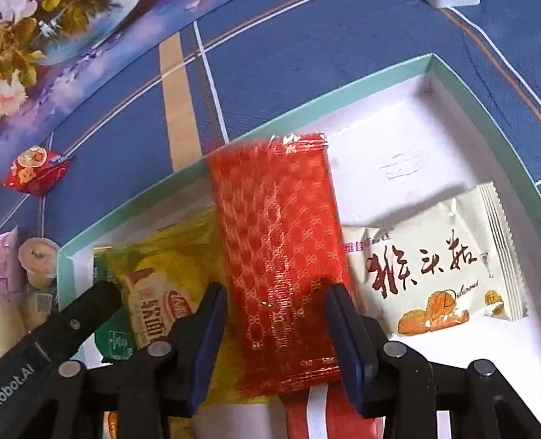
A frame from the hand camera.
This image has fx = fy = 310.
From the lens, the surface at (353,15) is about 199 mm away.
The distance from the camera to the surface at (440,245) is 122 mm.
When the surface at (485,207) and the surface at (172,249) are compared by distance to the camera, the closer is the surface at (485,207).
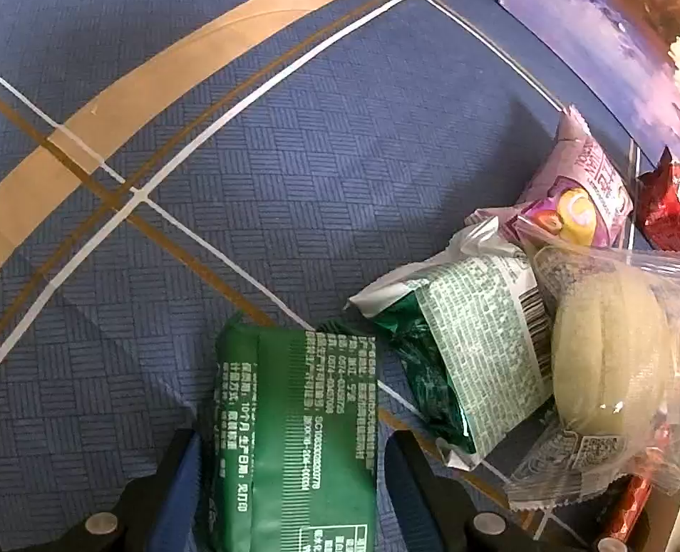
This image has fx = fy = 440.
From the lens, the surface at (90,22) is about 152 mm away.
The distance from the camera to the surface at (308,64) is 182 mm.
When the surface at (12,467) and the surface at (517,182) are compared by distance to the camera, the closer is the surface at (12,467).
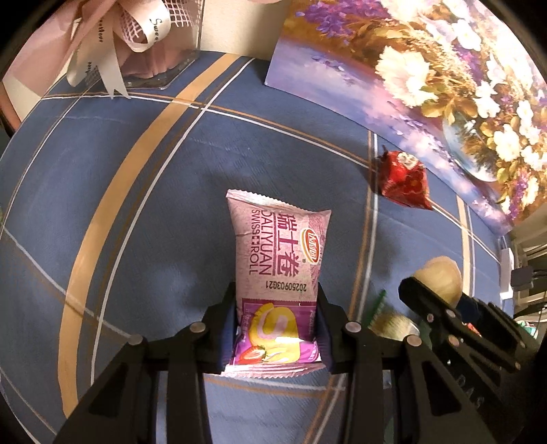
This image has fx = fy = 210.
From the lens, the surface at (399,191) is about 179 mm away.
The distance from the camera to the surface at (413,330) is 146 mm.
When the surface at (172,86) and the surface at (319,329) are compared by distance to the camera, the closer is the surface at (319,329).
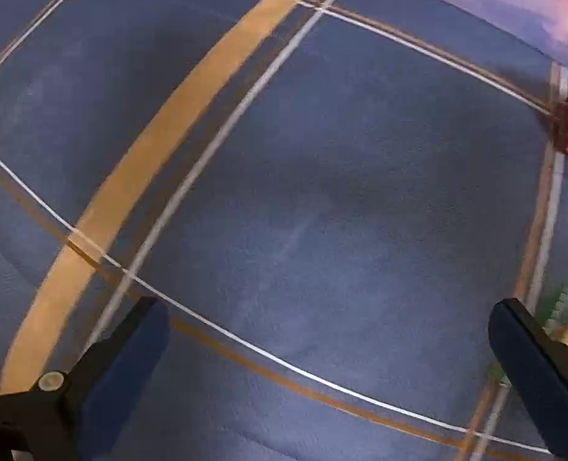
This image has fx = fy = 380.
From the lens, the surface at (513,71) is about 234 mm away.
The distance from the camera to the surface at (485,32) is 248 mm.
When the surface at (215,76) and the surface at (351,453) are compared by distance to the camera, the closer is the surface at (351,453).
